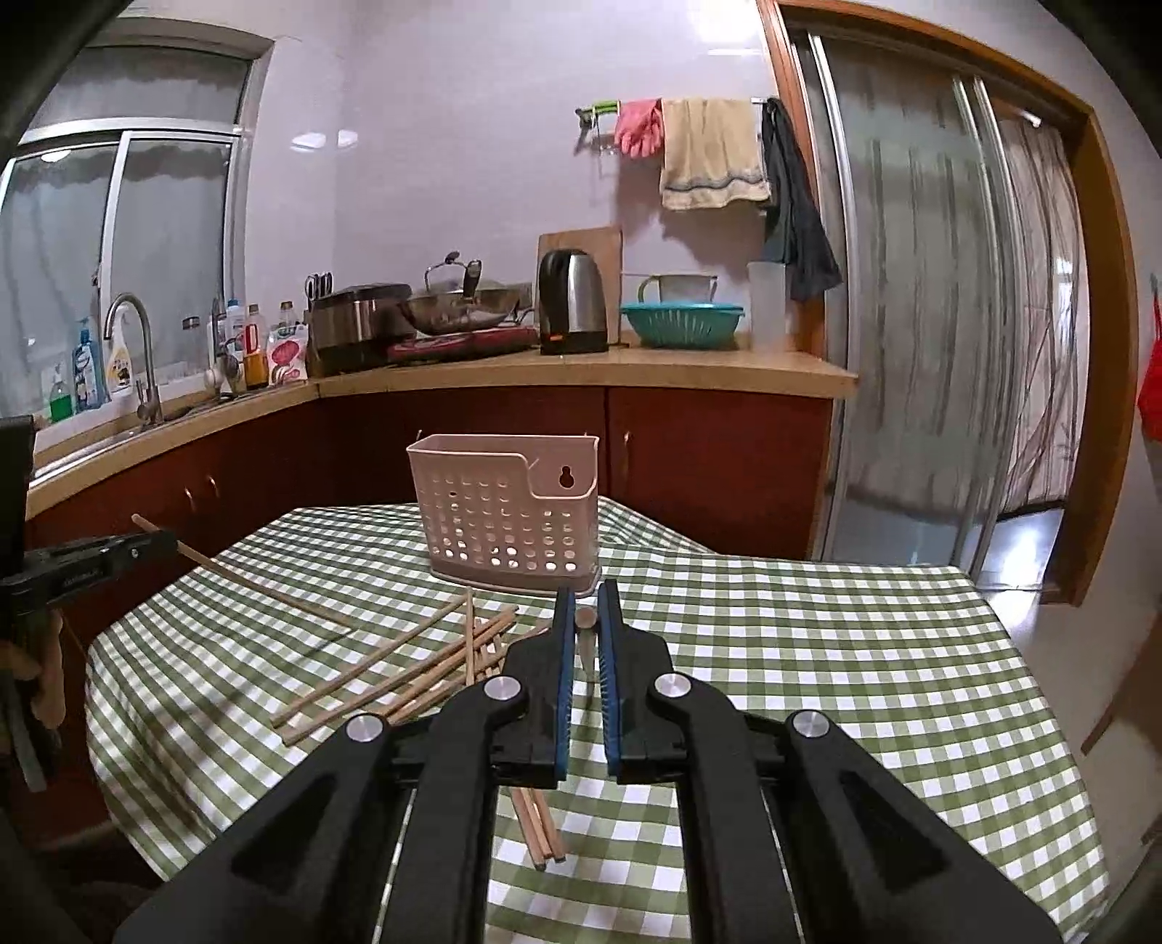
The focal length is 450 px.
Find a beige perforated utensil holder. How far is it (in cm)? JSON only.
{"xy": [506, 506], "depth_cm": 40.4}
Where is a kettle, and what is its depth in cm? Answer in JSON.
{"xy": [571, 300], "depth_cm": 84.7}
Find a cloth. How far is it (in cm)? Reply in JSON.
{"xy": [712, 165], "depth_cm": 89.7}
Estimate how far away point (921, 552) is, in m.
1.36
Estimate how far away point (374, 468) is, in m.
0.96
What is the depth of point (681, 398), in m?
0.69
